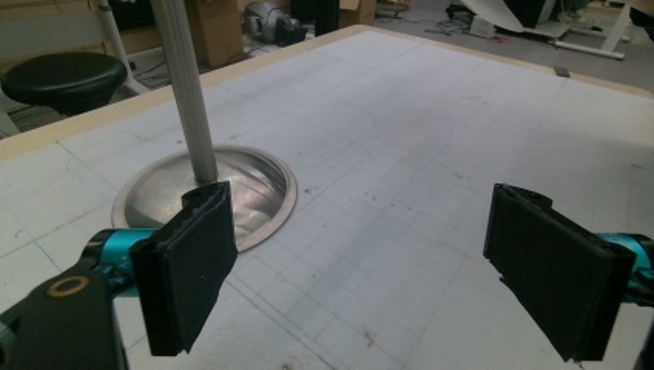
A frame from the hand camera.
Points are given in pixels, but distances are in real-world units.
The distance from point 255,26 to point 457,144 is 2391 millimetres.
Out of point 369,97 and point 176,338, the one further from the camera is point 369,97.
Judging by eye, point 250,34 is 2424 millimetres from the camera.
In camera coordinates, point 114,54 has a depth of 1709 millimetres.
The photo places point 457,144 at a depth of 369 millimetres.
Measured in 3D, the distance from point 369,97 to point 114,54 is 1793 millimetres.
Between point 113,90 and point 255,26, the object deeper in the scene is point 255,26.
